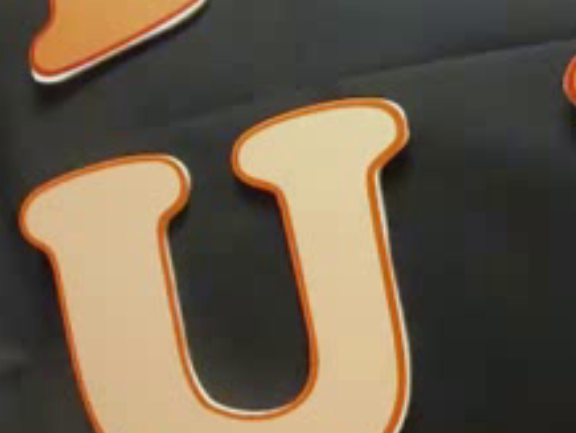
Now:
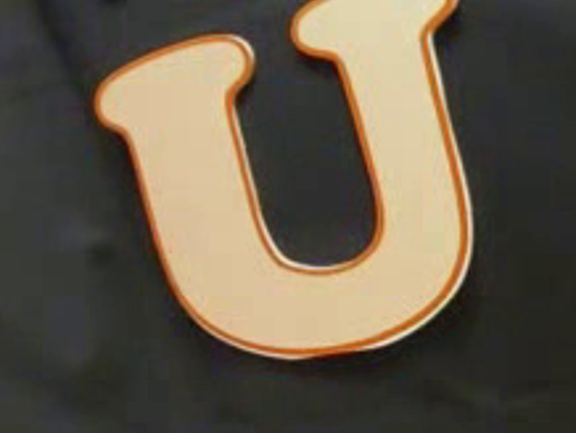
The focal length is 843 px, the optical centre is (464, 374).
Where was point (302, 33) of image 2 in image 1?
[243, 159]
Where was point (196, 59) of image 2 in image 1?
[130, 179]
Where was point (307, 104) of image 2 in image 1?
[244, 237]
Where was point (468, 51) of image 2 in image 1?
[416, 189]
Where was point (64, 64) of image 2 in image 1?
out of view
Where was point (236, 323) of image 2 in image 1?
out of view
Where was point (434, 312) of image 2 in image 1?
out of view
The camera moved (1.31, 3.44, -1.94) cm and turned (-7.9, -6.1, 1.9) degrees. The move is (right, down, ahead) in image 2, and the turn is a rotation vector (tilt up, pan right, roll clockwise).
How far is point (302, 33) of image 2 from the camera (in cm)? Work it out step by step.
Match in image 1: (243, 159)
Lens distortion: too large to triangulate
Estimated depth ≈ 47.6 cm
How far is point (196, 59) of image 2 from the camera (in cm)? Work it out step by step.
Match in image 1: (130, 179)
Lens distortion: too large to triangulate
Estimated depth ≈ 49.3 cm
